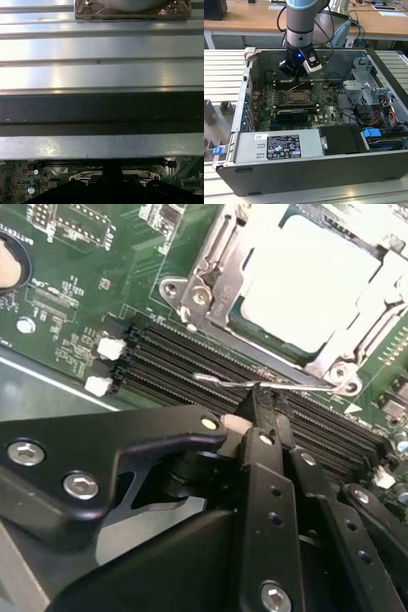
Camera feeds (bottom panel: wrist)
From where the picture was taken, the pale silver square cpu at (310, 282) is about 15 cm away.
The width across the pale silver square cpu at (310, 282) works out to 4 cm.
